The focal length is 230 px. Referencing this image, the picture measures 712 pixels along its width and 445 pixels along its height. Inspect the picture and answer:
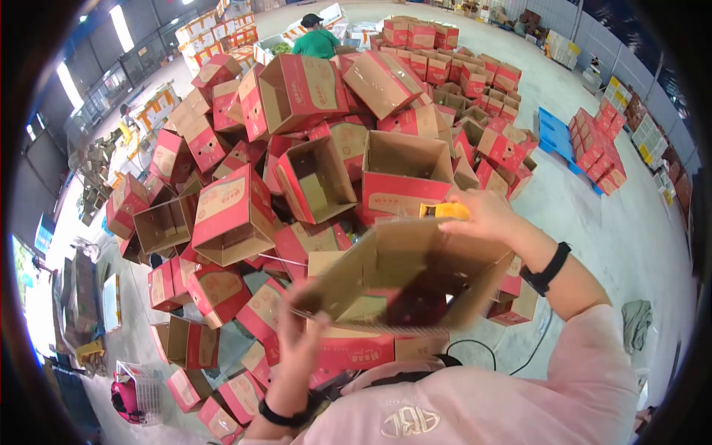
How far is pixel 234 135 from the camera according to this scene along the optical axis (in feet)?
3.573

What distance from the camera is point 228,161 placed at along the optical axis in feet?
3.426

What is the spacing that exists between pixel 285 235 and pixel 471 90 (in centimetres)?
219.2

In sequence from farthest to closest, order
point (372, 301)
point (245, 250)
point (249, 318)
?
point (249, 318)
point (245, 250)
point (372, 301)

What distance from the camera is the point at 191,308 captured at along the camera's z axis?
110.4 centimetres

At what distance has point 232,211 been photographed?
2.144 feet

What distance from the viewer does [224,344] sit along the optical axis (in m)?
1.005

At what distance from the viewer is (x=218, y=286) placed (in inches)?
35.92

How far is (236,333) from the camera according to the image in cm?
105.0

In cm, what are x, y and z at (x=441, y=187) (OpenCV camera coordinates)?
(23.6, -11.5, 63.8)

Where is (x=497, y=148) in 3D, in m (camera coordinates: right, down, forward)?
(0.811, -0.470, 1.132)

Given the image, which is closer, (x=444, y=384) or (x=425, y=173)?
(x=444, y=384)

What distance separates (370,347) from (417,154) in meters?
0.645

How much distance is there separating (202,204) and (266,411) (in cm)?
75.2

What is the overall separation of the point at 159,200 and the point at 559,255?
6.553ft

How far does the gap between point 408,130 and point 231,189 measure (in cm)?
73.1

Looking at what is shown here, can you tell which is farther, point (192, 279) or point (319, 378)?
point (192, 279)

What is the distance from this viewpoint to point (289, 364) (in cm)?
24.9

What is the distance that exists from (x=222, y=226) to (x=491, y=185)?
1369 mm

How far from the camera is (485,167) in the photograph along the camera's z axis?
47.56 inches

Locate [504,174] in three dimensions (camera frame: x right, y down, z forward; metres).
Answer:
(0.932, -0.341, 1.248)

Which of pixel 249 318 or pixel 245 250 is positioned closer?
pixel 245 250

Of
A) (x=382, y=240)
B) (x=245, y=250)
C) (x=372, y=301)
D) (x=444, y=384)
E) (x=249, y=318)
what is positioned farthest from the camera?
(x=249, y=318)
